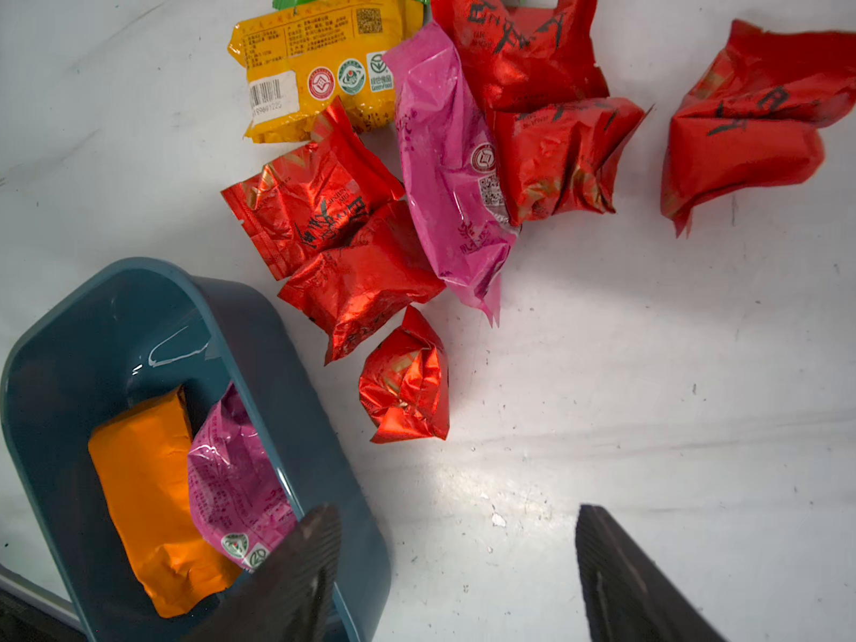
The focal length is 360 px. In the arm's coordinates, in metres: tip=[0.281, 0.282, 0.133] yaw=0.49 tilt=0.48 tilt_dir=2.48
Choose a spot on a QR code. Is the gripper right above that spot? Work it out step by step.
QR code: at (366, 25)
Going straight down, the gripper lands at: (505, 410)
Error right in the image ≈ -0.069 m
Error up in the image ≈ 0.187 m
Image right, in the arm's axes = (cos(yaw), sin(yaw)) = (cos(0.49), sin(0.49)) = (0.882, 0.471)
Image up, in the arm's axes = (-sin(yaw), cos(yaw)) = (-0.471, 0.882)
Move = error right × image right + error up × image up = -0.069 × (0.882, 0.471) + 0.187 × (-0.471, 0.882) = (-0.149, 0.132) m
Goal = tip + move = (0.281, 0.282) + (-0.149, 0.132) = (0.132, 0.414) m
Distance to move = √((-0.149)² + 0.132²) = 0.199 m
Lined up (within 0.02 m)? 0.199 ≥ 0.02, so no
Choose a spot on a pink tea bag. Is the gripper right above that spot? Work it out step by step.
Pink tea bag: at (448, 152)
Going straight down, the gripper lands at: (505, 410)
Error right in the image ≈ -0.022 m
Error up in the image ≈ 0.118 m
Image right, in the arm's axes = (cos(yaw), sin(yaw)) = (cos(0.49), sin(0.49)) = (0.882, 0.471)
Image up, in the arm's axes = (-sin(yaw), cos(yaw)) = (-0.471, 0.882)
Move = error right × image right + error up × image up = -0.022 × (0.882, 0.471) + 0.118 × (-0.471, 0.882) = (-0.075, 0.094) m
Goal = tip + move = (0.281, 0.282) + (-0.075, 0.094) = (0.206, 0.376) m
Distance to move = √((-0.075)² + 0.094²) = 0.120 m
Lined up (within 0.02 m)? 0.120 ≥ 0.02, so no
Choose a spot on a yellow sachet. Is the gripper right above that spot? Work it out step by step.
Yellow sachet: at (308, 52)
Going straight down, the gripper lands at: (505, 410)
Error right in the image ≈ -0.101 m
Error up in the image ≈ 0.178 m
Image right, in the arm's axes = (cos(yaw), sin(yaw)) = (cos(0.49), sin(0.49)) = (0.882, 0.471)
Image up, in the arm's axes = (-sin(yaw), cos(yaw)) = (-0.471, 0.882)
Move = error right × image right + error up × image up = -0.101 × (0.882, 0.471) + 0.178 × (-0.471, 0.882) = (-0.173, 0.109) m
Goal = tip + move = (0.281, 0.282) + (-0.173, 0.109) = (0.108, 0.391) m
Distance to move = √((-0.173)² + 0.109²) = 0.204 m
Lined up (within 0.02 m)? 0.204 ≥ 0.02, so no
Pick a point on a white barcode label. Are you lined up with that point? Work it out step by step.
White barcode label: at (273, 92)
Going straight down, the gripper lands at: (505, 410)
Error right in the image ≈ -0.123 m
Error up in the image ≈ 0.162 m
Image right, in the arm's axes = (cos(yaw), sin(yaw)) = (cos(0.49), sin(0.49)) = (0.882, 0.471)
Image up, in the arm's axes = (-sin(yaw), cos(yaw)) = (-0.471, 0.882)
Move = error right × image right + error up × image up = -0.123 × (0.882, 0.471) + 0.162 × (-0.471, 0.882) = (-0.185, 0.085) m
Goal = tip + move = (0.281, 0.282) + (-0.185, 0.085) = (0.096, 0.367) m
Distance to move = √((-0.185)² + 0.085²) = 0.204 m
Lined up (within 0.02 m)? 0.204 ≥ 0.02, so no
